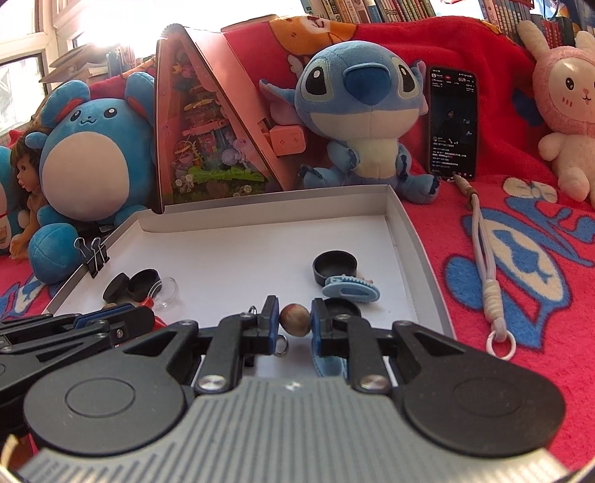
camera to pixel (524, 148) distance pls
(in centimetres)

30.3 centimetres.

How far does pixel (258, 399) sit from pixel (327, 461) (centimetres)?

2.1 centimetres.

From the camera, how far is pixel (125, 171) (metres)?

0.301 metres.

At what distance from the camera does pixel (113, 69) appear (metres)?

0.337 metres.

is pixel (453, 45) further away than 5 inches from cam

Yes.

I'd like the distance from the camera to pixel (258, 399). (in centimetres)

5.1 centimetres.

